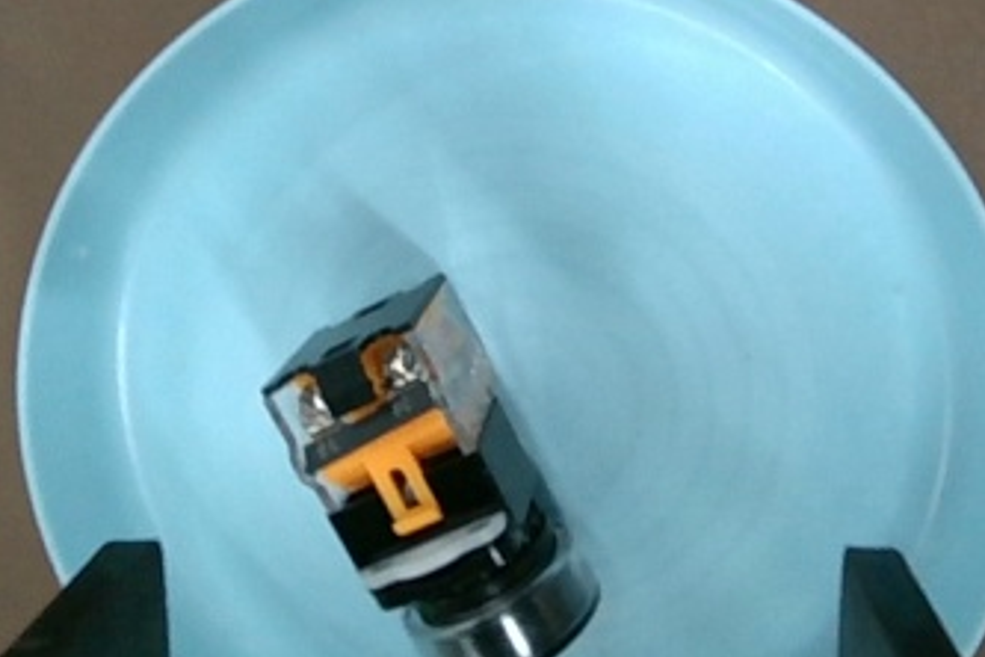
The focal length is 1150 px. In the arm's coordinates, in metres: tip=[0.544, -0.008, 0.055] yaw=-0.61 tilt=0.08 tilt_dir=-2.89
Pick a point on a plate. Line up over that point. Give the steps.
Plate: at (803, 255)
Where the gripper would land: (524, 509)
Error right in the picture ~ 0.050 m
Error up in the picture ~ 0.038 m
Picture right, in the arm's axes = (cos(yaw), sin(yaw)) = (cos(-0.61), sin(-0.61)) = (0.820, -0.573)
Picture up, in the arm's axes = (-sin(yaw), cos(yaw)) = (0.573, 0.820)
Move = error right * picture right + error up * picture up = 0.050 * (0.820, -0.573) + 0.038 * (0.573, 0.820) = (0.063, 0.003) m
New position = tip + move = (0.544, -0.008) + (0.063, 0.003) = (0.607, -0.005) m
Length of the move = sqrt(0.063**2 + 0.003**2) = 0.063 m
Lined up before moving (within 0.02 m)? 0.063 >= 0.02, so no
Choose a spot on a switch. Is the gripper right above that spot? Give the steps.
Switch: at (421, 474)
Where the gripper would land: (524, 509)
Error right in the picture ~ -0.017 m
Error up in the picture ~ 0.007 m
Picture right, in the arm's axes = (cos(yaw), sin(yaw)) = (cos(-0.61), sin(-0.61)) = (0.820, -0.573)
Picture up, in the arm's axes = (-sin(yaw), cos(yaw)) = (0.573, 0.820)
Move = error right * picture right + error up * picture up = -0.017 * (0.820, -0.573) + 0.007 * (0.573, 0.820) = (-0.010, 0.015) m
New position = tip + move = (0.544, -0.008) + (-0.010, 0.015) = (0.534, 0.007) m
Length of the move = sqrt((-0.010)**2 + 0.015**2) = 0.018 m
Lined up (within 0.02 m)? 0.018 < 0.02, so yes
